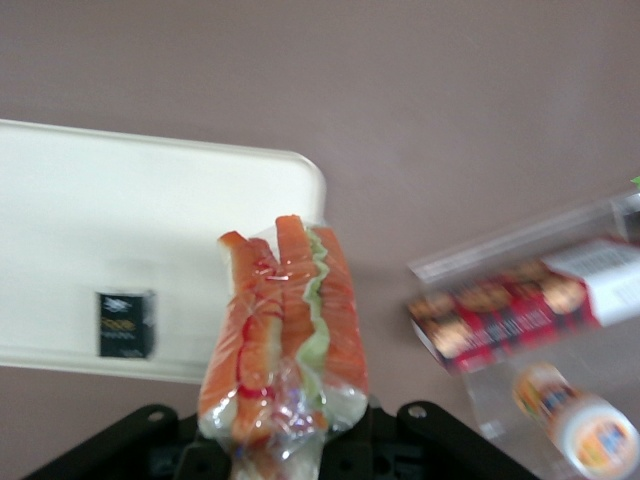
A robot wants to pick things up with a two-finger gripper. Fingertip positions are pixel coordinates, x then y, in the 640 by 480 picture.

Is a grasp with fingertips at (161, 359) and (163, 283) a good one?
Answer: No

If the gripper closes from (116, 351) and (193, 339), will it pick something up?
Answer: No

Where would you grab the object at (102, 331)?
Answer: [[94, 305], [166, 323]]

